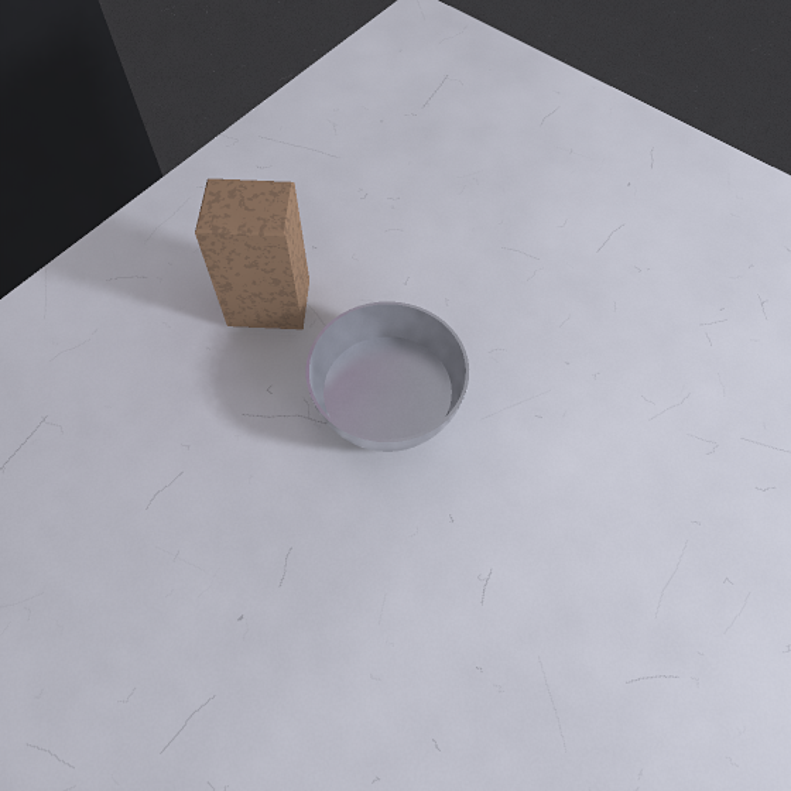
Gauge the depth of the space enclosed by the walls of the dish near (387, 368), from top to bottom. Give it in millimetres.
About 16mm.
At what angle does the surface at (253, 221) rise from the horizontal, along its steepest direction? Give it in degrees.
About 0°.
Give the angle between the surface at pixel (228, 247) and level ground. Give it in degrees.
About 90°.
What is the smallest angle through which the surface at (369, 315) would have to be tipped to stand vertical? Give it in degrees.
About 9°.
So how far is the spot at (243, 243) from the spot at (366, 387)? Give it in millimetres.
About 67mm.
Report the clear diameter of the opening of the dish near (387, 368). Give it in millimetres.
About 55mm.
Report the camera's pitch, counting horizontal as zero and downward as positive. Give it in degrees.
About 61°.
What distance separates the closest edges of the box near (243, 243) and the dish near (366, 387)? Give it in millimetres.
About 16mm.
